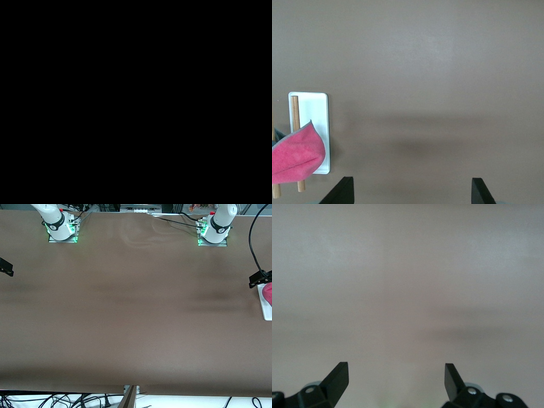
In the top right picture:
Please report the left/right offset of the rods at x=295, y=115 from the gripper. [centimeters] Left by 29.7 centimeters.
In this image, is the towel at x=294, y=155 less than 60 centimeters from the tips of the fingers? Yes.
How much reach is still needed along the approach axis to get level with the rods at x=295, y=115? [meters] 0.300 meters.
